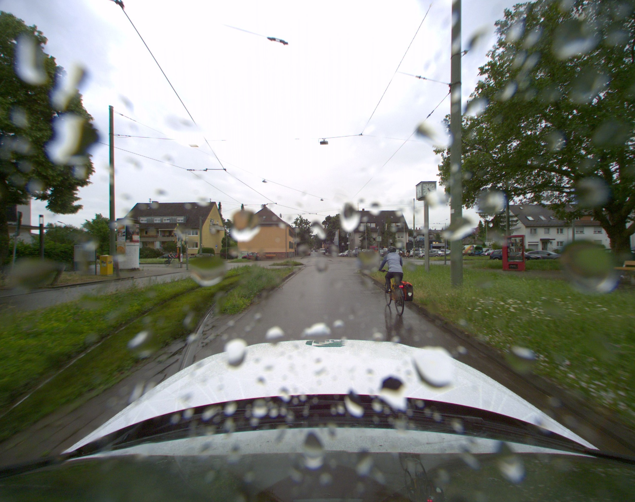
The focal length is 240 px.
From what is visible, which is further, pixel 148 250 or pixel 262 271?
pixel 148 250

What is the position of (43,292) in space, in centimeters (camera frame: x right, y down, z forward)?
(-1172, 178, 1001)

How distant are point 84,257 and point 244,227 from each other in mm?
32716

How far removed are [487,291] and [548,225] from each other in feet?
212

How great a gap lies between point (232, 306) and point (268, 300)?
4.61 ft

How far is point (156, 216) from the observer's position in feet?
172

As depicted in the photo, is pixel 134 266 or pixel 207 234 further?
pixel 207 234

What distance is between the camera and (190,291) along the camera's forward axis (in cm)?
858

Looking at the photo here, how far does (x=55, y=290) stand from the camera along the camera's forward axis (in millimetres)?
10268

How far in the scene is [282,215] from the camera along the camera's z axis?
52.0 metres

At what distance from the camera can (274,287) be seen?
9.71 metres

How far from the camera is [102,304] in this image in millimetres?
6115

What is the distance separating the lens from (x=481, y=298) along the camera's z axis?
4895 millimetres

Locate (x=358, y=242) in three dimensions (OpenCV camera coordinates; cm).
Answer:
(1068, -219, 6891)

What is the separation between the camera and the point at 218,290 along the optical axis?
28.9 feet

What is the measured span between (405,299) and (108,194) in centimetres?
2112

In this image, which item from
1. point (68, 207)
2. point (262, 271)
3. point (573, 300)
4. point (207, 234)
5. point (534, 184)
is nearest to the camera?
point (573, 300)

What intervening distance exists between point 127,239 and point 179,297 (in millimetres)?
15407

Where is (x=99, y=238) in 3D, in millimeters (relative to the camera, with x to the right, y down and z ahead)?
(-43019, -2145, 45910)

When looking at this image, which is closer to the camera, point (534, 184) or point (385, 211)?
point (534, 184)

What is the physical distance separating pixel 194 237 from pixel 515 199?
5437cm

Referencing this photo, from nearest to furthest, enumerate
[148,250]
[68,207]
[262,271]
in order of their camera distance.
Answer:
1. [262,271]
2. [68,207]
3. [148,250]

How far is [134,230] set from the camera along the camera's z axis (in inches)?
741
